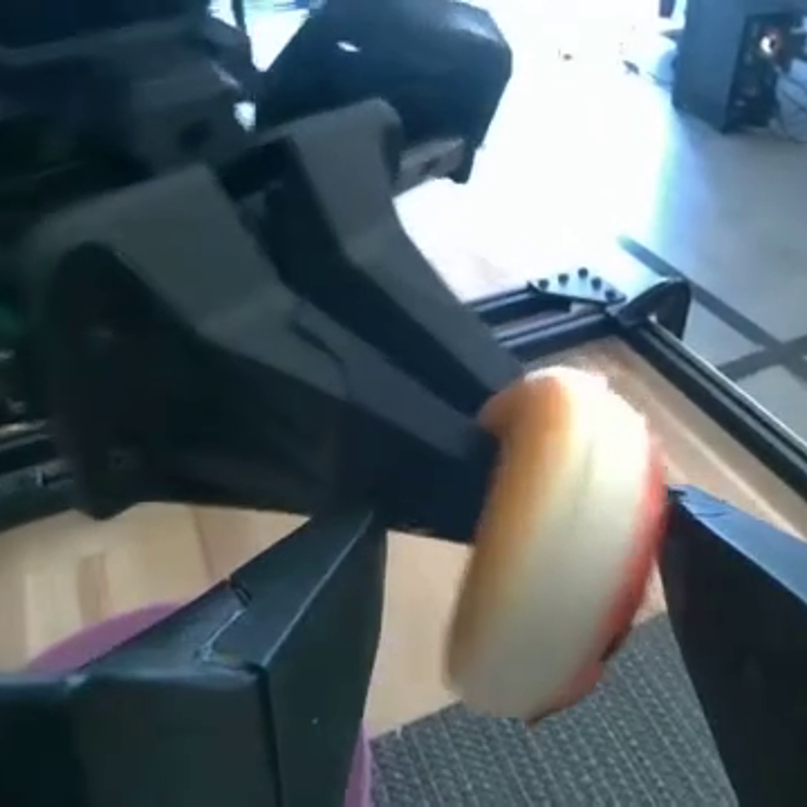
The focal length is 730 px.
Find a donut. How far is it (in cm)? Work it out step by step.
Position in the image: (552, 539)
Opposite edges: (475, 532), (657, 561)
Apparent size = √((657 - 475)² + (561 - 532)²) = 184 px
Real size ≈ 2.4 cm
Distance from the camera = focal length × real size / apparent size = 730 × 2.4 / 184 = 9.5 cm
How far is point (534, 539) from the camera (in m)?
0.09
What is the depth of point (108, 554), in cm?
43.4
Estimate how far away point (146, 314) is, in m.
0.11
